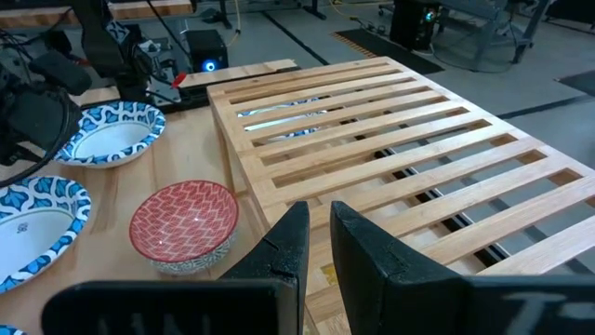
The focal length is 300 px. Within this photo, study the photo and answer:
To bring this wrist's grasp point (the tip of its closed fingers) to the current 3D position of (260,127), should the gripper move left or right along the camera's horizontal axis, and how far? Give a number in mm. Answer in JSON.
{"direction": "left", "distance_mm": 43}

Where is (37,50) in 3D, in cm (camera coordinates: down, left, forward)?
(-54.7, 121.7, 141.1)

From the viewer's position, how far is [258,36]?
3886mm

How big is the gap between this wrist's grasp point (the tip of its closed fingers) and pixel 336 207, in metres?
0.01

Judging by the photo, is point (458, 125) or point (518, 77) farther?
point (518, 77)

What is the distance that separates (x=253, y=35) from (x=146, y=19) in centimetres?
262.3

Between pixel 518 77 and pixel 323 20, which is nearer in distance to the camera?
pixel 518 77

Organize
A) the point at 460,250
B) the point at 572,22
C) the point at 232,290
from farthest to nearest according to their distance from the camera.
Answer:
1. the point at 572,22
2. the point at 460,250
3. the point at 232,290

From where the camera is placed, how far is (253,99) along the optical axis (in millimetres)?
333

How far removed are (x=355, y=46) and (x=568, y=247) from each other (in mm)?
3765

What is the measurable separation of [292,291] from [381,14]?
16.953 ft

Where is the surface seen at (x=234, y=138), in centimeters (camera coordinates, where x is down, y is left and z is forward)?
(-2.5, 5.4, 26.6)

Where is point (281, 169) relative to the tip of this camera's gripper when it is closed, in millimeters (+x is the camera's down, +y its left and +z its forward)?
(-16, 22, 125)

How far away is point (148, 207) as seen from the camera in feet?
1.18

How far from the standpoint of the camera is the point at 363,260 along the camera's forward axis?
6.8 centimetres

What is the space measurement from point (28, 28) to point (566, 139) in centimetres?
326.1

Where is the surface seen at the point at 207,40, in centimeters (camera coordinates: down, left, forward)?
(-91.6, 64.1, 218.4)

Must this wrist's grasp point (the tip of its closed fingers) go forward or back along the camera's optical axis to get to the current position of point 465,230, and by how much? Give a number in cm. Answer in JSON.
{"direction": "forward", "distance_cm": 8.0}

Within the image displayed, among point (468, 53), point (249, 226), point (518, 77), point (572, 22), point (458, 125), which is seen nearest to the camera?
point (458, 125)

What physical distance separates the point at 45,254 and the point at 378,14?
5.05 m

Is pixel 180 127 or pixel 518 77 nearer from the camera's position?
pixel 180 127

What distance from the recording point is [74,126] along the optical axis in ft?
1.14

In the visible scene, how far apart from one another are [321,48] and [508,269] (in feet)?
11.93

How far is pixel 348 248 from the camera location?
79 millimetres

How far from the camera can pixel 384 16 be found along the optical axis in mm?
4423

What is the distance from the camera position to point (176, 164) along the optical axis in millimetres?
504

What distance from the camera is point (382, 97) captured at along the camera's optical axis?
13.33 inches
